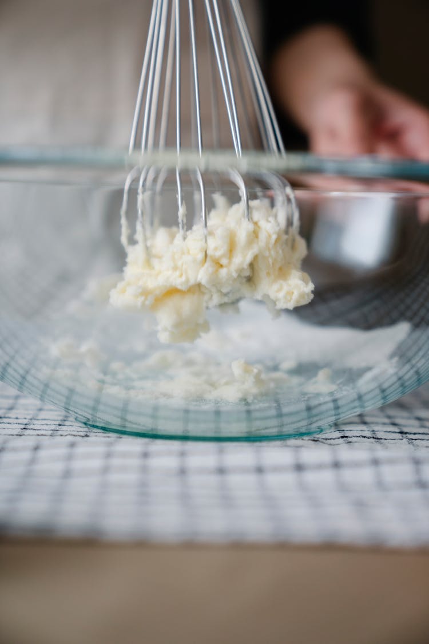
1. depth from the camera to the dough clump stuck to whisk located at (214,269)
Around 34.8cm
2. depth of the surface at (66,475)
Around 34.5cm
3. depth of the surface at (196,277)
Around 35.0cm
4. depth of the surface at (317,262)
Around 40.4cm
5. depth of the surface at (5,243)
Around 39.2cm
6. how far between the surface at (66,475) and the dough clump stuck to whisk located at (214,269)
Around 9.7cm
